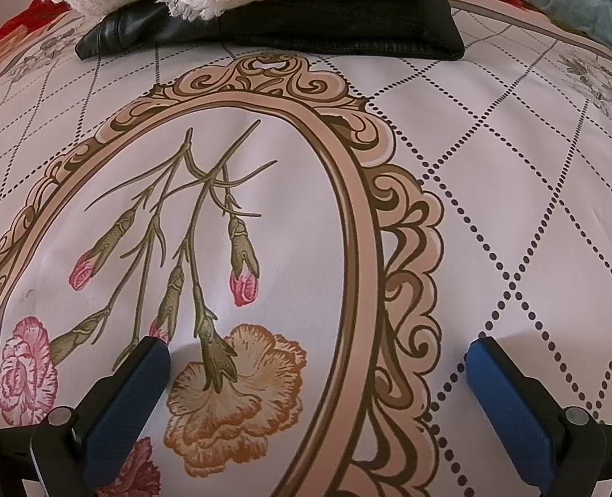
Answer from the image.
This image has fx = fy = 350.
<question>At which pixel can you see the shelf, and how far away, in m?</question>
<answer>I can't tell, because I don't see any shelf.</answer>
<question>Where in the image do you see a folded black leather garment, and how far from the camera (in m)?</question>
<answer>column 322, row 23, 0.22 m</answer>
